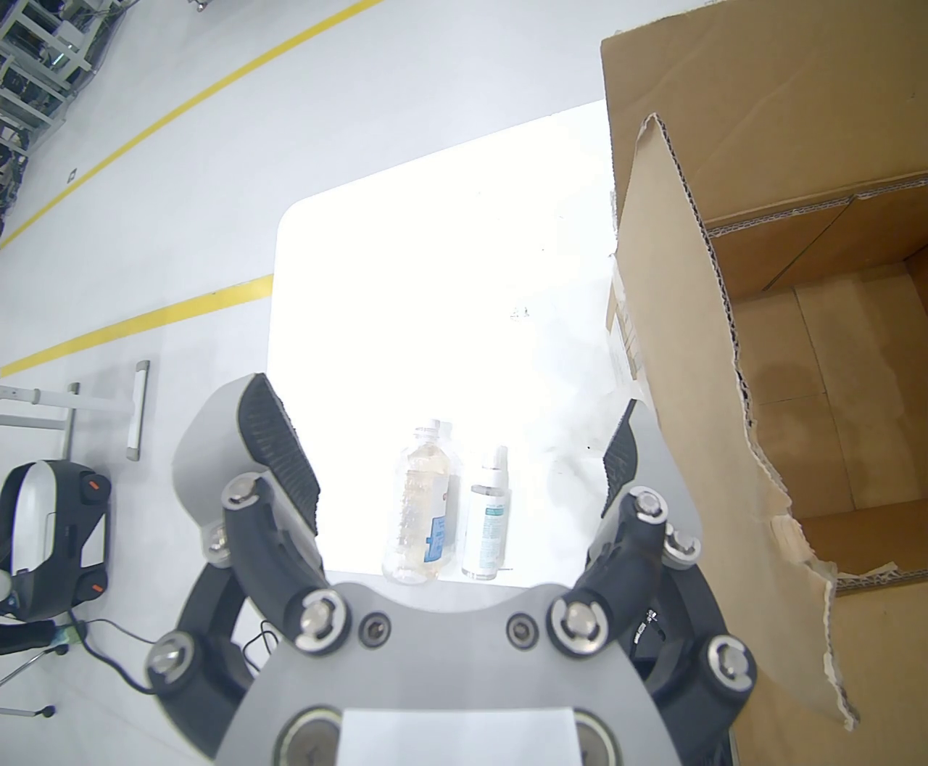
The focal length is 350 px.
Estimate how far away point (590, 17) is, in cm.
104.8
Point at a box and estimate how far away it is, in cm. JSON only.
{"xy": [771, 320], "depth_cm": 33.2}
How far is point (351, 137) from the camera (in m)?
1.33
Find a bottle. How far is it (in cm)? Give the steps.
Pixel: (417, 535)
Edge pixels: (408, 583), (436, 420)
Size in pixels = sqrt((436 - 408)**2 + (583 - 420)**2) = 165 px
True size ~ 17.9 cm
Distance = focal length * true size / size in pixels = 350 * 17.9 / 165 = 38.0 cm
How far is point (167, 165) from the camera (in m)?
1.77
